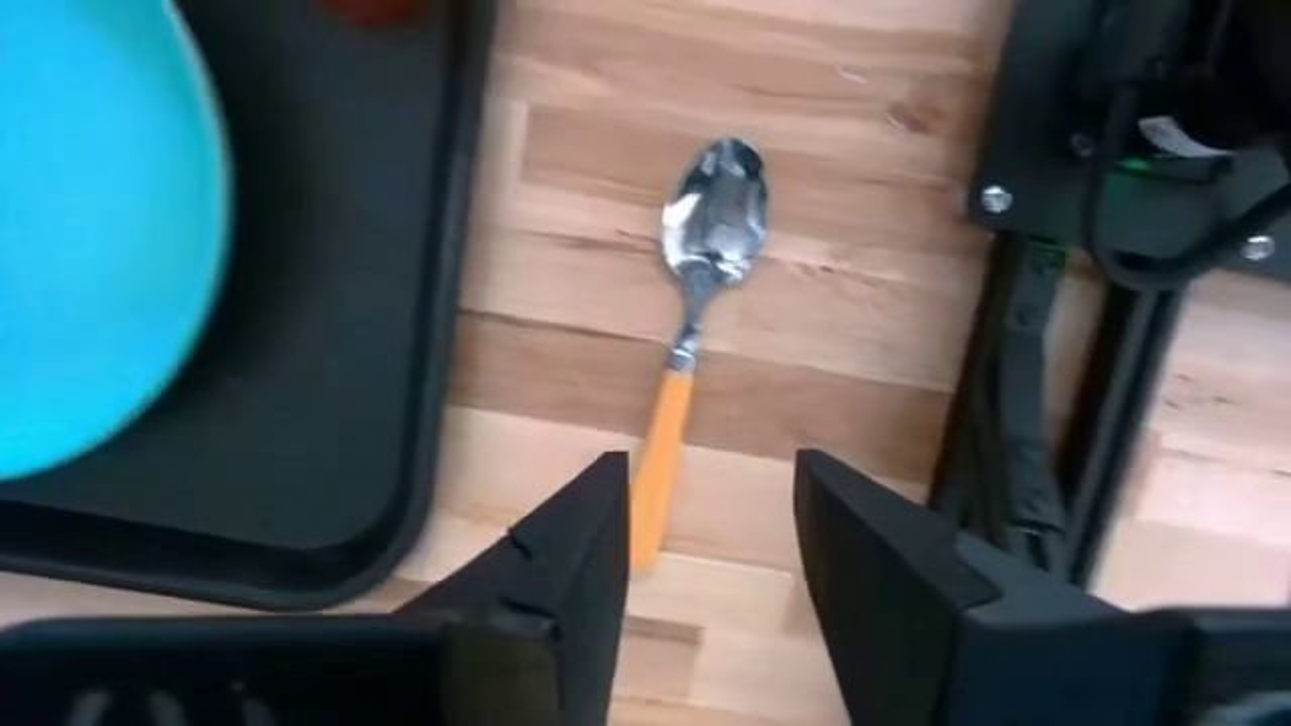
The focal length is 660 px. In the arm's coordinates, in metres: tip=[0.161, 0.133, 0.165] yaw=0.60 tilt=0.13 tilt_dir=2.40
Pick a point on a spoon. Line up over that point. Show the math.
Spoon: at (694, 303)
Spot straight below the gripper: (696, 314)
Offset right in the picture ≈ 0.000 m
Offset up in the picture ≈ 0.005 m
Picture right, in the arm's axes = (cos(yaw), sin(yaw)) = (cos(0.60), sin(0.60)) = (0.825, 0.565)
Picture up, in the arm's axes = (-sin(yaw), cos(yaw)) = (-0.565, 0.825)
Move = offset right × picture right + offset up × picture up = 0.000 × (0.825, 0.565) + 0.005 × (-0.565, 0.825) = (-0.003, 0.004) m
Goal = tip + move = (0.161, 0.133) + (-0.003, 0.004) = (0.158, 0.137) m
Length of the move = √((-0.003)² + 0.004²) = 0.005 m
Lined up already (within 0.02 m)? 0.005 < 0.02, so yes
